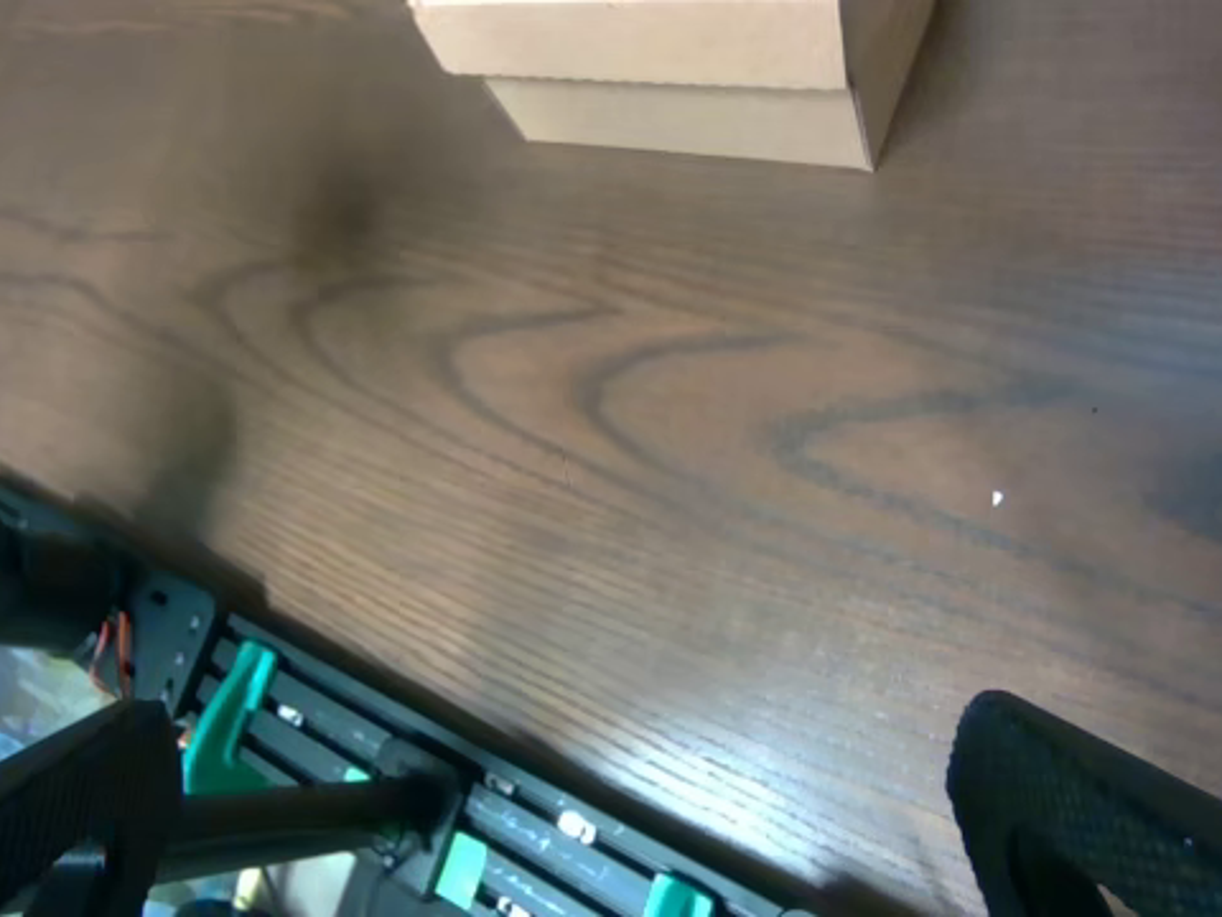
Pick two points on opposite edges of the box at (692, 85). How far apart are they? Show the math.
True size ≈ 19.4 cm
Endpoints: (487, 85), (902, 85)
Size in the image = 902 - 487 = 415 px
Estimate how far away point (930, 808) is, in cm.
28.3
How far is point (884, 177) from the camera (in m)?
0.358
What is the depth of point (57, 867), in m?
0.081
